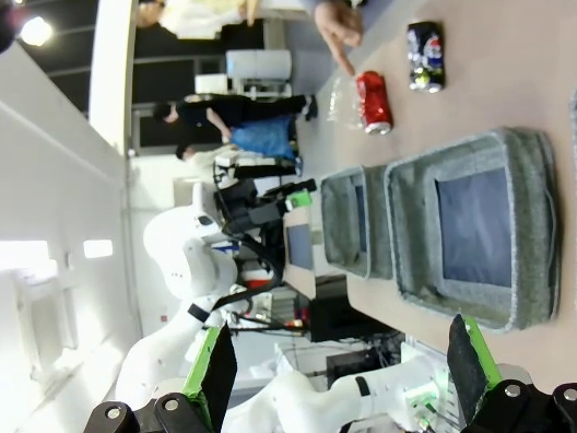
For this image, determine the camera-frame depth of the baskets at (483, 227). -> 51.0 centimeters
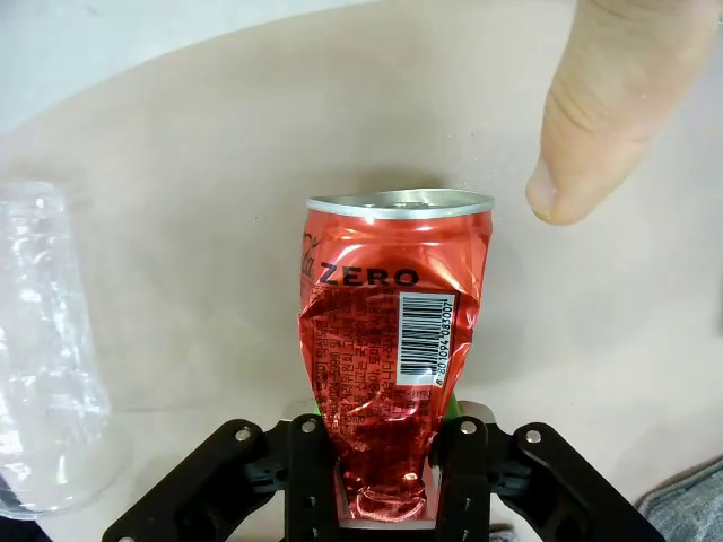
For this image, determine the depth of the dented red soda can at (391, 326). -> 9.3 centimeters
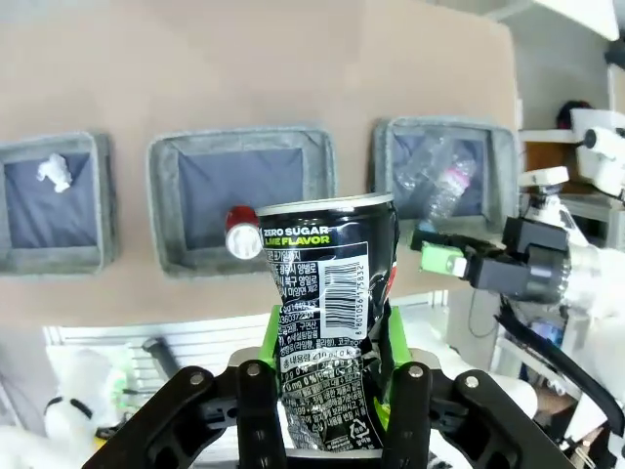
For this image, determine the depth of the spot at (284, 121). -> 57.5 centimeters
